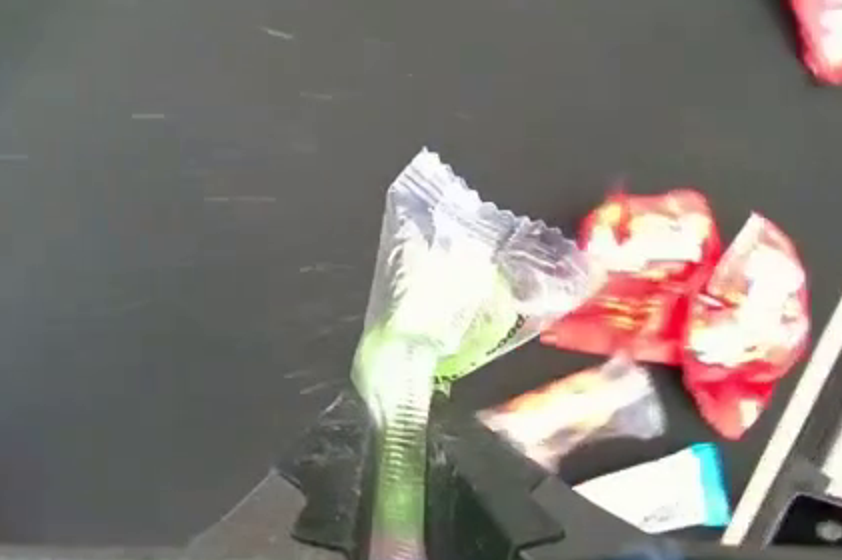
Q1. The red candy packet at column 747, row 319 width? Report lengths in meters. Round it.
A1. 0.05 meters

Q2. What's the biggest dimension of the red candy packet at column 747, row 319? Report lengths in meters. Round it.
A2. 0.07 meters

Q3. Tell me the distance from the viewpoint to the red candy packet at column 747, row 319. Report lengths in meters. Round it.
A3. 0.26 meters

